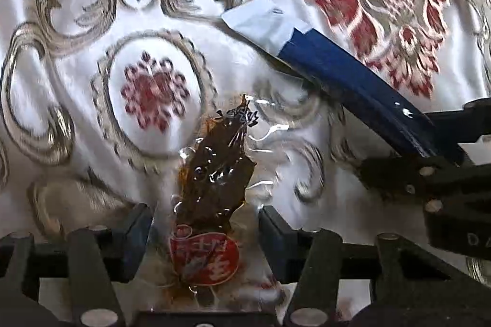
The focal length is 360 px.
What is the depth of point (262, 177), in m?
0.175
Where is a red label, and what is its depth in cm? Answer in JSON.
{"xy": [204, 258], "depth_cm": 13.8}
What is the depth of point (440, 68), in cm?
23.0
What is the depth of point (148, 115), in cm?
17.5
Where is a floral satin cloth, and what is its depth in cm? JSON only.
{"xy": [5, 83], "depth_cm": 15.7}
